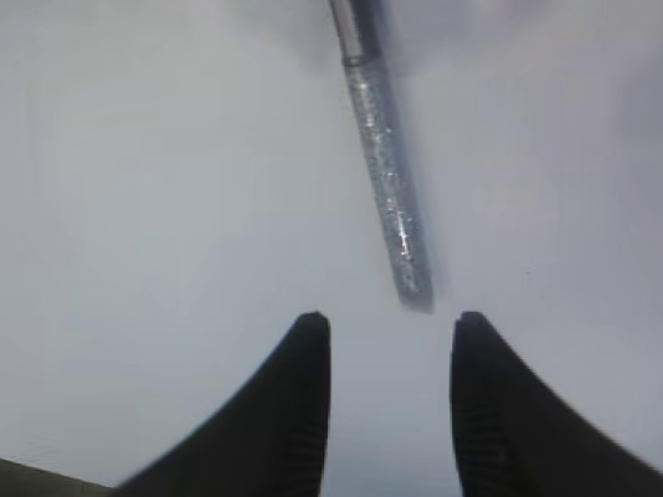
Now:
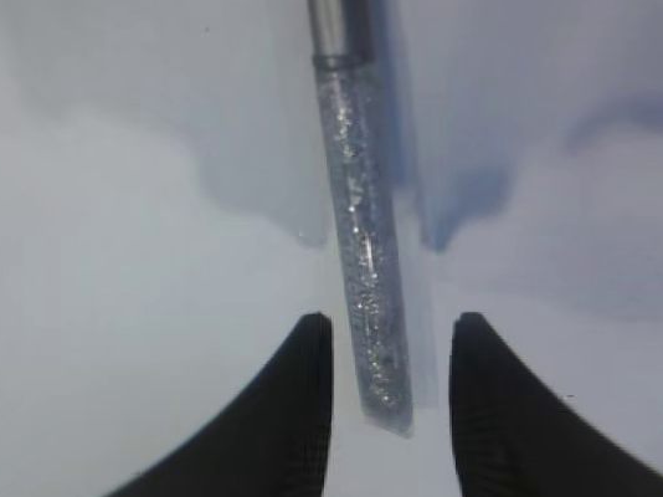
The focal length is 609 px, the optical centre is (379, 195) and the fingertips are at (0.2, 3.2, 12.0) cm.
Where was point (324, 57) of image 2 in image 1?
[349, 58]
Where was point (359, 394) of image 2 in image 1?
[394, 283]
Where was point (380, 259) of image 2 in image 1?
[401, 183]
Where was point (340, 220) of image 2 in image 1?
[370, 164]
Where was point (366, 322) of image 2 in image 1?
[397, 227]
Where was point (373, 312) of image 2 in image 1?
[400, 219]
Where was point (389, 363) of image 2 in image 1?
[412, 258]
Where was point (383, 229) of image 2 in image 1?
[400, 167]
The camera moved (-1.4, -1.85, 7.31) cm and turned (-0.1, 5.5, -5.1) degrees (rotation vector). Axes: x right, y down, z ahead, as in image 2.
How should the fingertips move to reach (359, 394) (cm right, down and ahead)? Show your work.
In image 1: (394, 283)
Lens distortion: small
With the camera's turn undone = (394, 283) rotated by (0.1, -5.5, 5.1) degrees = (328, 281)
Parallax in y = 281 - 394 = -113 px
Pixels from centre = 281 - 195 = 86 px
Depth = (focal length × move down - pixels from centre × move ahead) / parallax = (609 × (-1.85) - 86 × 7.31) / (-113) = (-1126.65 - 628.66) / (-113) = -1755.31 / (-113) = 15.5 cm
Right of the camera = (x - centre x) × depth / focal length = (359 - 379) × 15.5 / 609 = -0.5 cm
Down from the camera = (y - centre y) × depth / focal length = (394 - 195) × 15.5 / 609 = 5.1 cm
Offset = (right, down, depth) - fingertips = (-0.5, 5.1, 15.5) - (0.2, 3.2, 12.0) = (-0.7, 1.9, 3.5) cm
Would closing now pinch that exact spot? no
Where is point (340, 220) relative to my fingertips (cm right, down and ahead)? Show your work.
In image 1: (370, 164)
Lens distortion: small
With the camera's turn undone = (370, 164) rotated by (0.1, -5.5, 5.1) degrees = (314, 159)
Parallax in y = 159 - 220 = -61 px
Pixels from centre = 159 - 195 = -36 px
Depth = (focal length × move down - pixels from centre × move ahead) / parallax = (609 × (-1.85) - (-36) × 7.31) / (-61) = (-1126.65 - (-263.16)) / (-61) = -863.49 / (-61) = 14.2 cm
Right of the camera = (x - centre x) × depth / focal length = (340 - 379) × 14.2 / 609 = -0.9 cm
Down from the camera = (y - centre y) × depth / focal length = (220 - 195) × 14.2 / 609 = 0.6 cm
Offset = (right, down, depth) - fingertips = (-0.9, 0.6, 14.2) - (0.2, 3.2, 12.0) = (-1.1, -2.6, 2.2) cm
Would closing now pinch that exact spot? no
